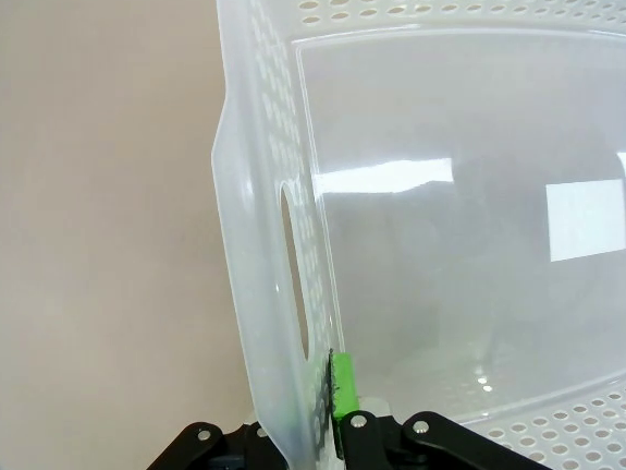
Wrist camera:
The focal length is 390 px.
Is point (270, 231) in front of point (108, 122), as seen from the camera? Yes.
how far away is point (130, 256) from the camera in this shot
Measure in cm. 23.3 cm.
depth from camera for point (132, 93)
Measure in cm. 22.7 cm.
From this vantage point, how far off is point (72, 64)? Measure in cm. 23.7 cm.
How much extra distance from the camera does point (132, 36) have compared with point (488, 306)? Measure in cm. 4.0 cm.
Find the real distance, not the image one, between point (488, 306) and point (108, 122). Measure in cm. 25.6 cm.
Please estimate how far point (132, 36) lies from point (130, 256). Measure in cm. 14.9 cm.
